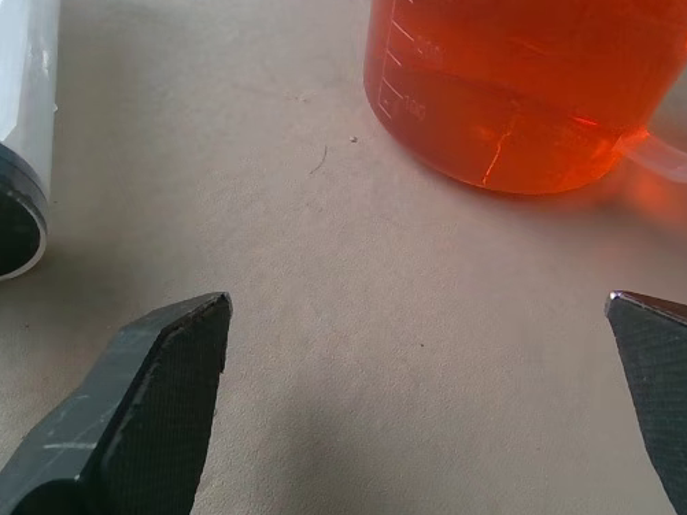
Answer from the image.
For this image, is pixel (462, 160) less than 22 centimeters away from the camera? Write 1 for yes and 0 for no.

1

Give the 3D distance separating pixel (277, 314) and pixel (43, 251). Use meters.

0.050 meters

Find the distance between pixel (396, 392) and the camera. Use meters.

0.116 meters

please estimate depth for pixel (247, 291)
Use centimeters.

12.7 centimeters

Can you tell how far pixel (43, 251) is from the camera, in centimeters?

11.5 centimeters

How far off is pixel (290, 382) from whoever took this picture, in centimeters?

11.5 centimeters

